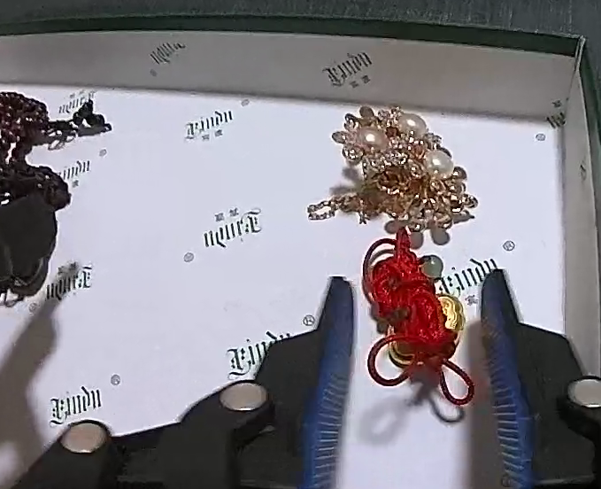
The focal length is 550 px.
Of the spot at (x=5, y=63) and the spot at (x=262, y=50), which one is farther from the camera? The spot at (x=5, y=63).
What's the distance to the spot at (x=56, y=182) from the camera position (cm)? Roughly is fine. Approximately 18 cm.
Which sits in front relative to the camera, the spot at (x=62, y=196) or the spot at (x=543, y=16)? The spot at (x=62, y=196).
How far is the spot at (x=558, y=229) from where the picture was taken (cm)? Roughly is fine. Approximately 14 cm.
Estimate the real-world distance between the spot at (x=543, y=16) and the spot at (x=5, y=63). Give it in cm. Roughly is fine. Approximately 26 cm.
